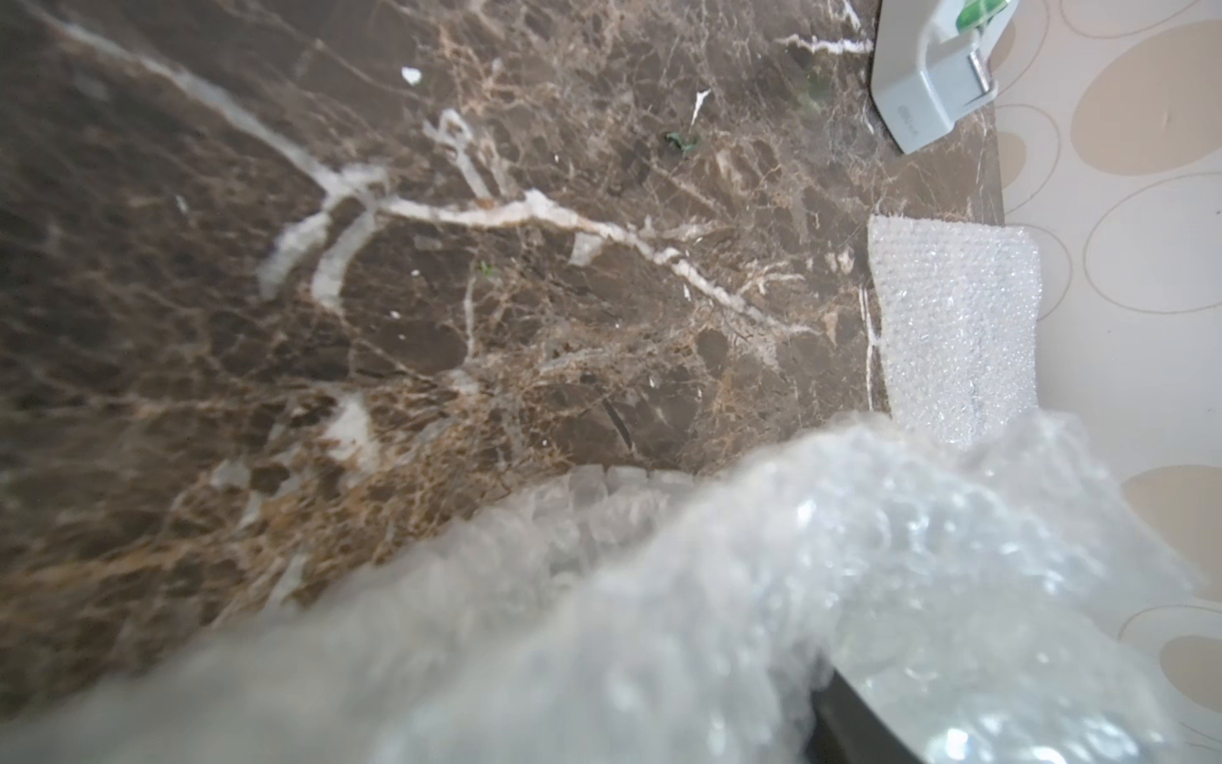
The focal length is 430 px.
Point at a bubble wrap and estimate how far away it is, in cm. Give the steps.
Pixel: (956, 274)
Endpoints: (954, 223), (954, 444)
Size in the image = 444 − 223 = 221 px
Physical size ≈ 13.8 cm
Distance = focal length × physical size ÷ size in the image = 430 × 13.8 ÷ 221 = 26.9 cm
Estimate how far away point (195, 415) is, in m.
0.07
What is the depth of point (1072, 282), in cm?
40.4
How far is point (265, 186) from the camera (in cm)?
8.2
